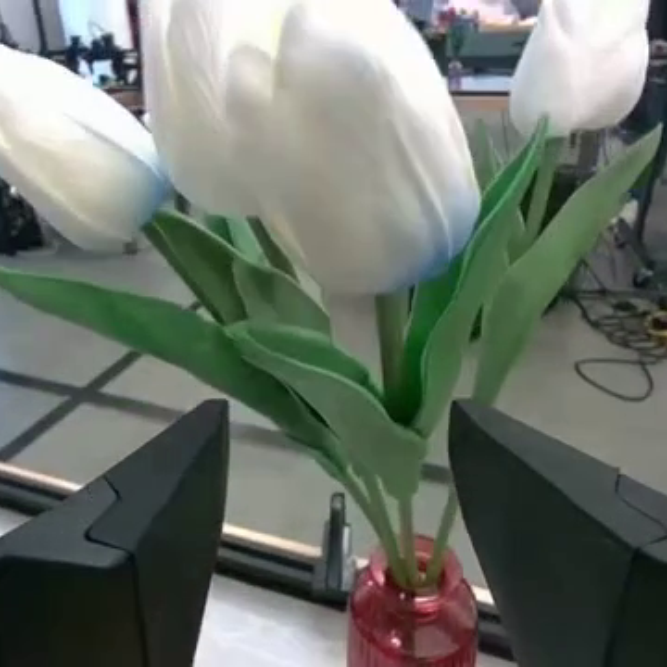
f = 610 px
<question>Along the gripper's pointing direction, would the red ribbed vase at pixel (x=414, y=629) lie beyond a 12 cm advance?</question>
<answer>No.</answer>
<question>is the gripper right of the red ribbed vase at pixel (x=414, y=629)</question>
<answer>No.</answer>
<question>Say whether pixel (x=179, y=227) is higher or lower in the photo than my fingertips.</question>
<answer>Higher.</answer>
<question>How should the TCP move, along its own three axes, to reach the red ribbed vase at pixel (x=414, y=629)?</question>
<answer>Right by 3.1 cm, down by 11.8 cm and forward by 6.6 cm.</answer>
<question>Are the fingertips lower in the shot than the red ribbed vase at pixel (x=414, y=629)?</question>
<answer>No.</answer>
